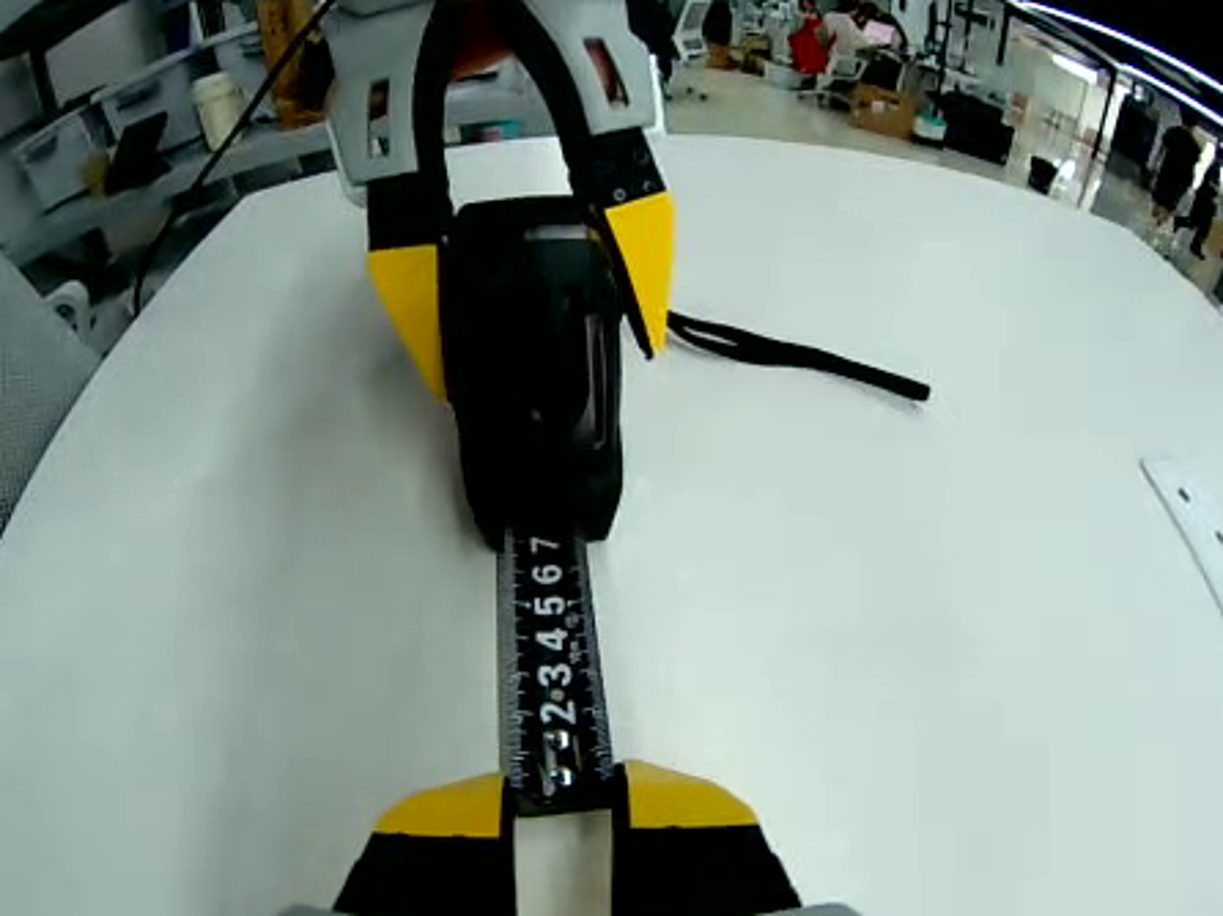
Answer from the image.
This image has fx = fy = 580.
Could you estimate how far the numbered blade is from the camera? Use a full sentence.
=> The distance from the camera to the numbered blade is 119 millimetres.
The numbered blade — how wide is it in reality? Use a full sentence.
=> A gripper closing on the numbered blade needs an opening of about 23 millimetres.
Depth of the black strap seen at (706, 335) from the viewer? Use a full sentence.
=> The distance between the camera and the black strap seen at (706, 335) comes out to 236 millimetres.
